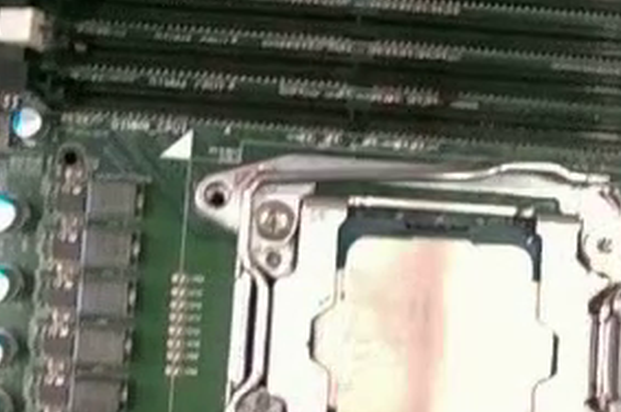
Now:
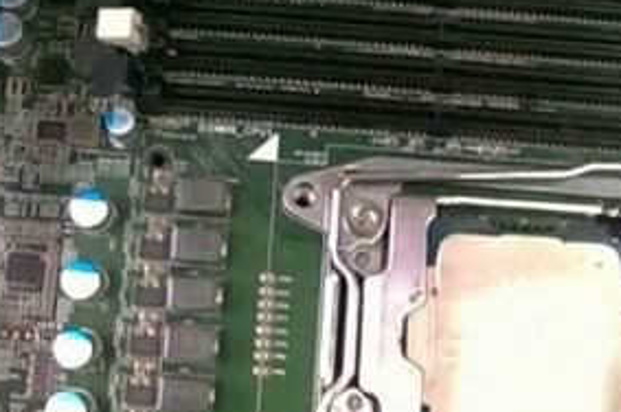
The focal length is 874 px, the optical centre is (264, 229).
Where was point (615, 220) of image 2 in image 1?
[529, 221]
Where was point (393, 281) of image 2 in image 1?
[303, 284]
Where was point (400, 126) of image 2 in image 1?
[316, 121]
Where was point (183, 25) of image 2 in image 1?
[92, 19]
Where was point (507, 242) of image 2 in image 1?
[419, 244]
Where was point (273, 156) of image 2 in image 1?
[186, 154]
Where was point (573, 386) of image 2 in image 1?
[479, 389]
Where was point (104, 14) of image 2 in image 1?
[4, 15]
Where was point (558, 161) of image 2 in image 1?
[478, 157]
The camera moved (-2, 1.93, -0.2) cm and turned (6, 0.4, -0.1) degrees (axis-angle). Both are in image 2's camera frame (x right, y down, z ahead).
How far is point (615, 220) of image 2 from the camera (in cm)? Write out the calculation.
Match in image 1: (529, 221)
Lens distortion: small
With the camera's turn undone = (529, 221) rotated by (-6, -0.4, 0.1) degrees = (523, 313)
Shift in y = 313 − 220 = 93 px
Pixels from centre = 313 − 229 = 84 px
Depth = (focal length × move down − pixels from centre × move ahead) / shift = (874 × 1.93 − 84 × (-0.2)) / 93 = (1686.82 − (-16.8)) / 93 = 1703.62 / 93 = 18.3 cm
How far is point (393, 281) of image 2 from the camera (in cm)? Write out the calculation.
Match in image 1: (303, 284)
Lens distortion: small
With the camera's turn undone = (303, 284) rotated by (-6, -0.4, 0.1) degrees = (297, 377)
Shift in x = 297 − 393 = -96 px
Pixels from centre = 297 − 264 = 33 px
Depth = (focal length × move right − pixels from centre × move ahead) / shift = (874 × (-2) − 33 × (-0.2)) / (-96) = (-1748 − (-6.6)) / (-96) = -1741.4 / (-96) = 18.1 cm
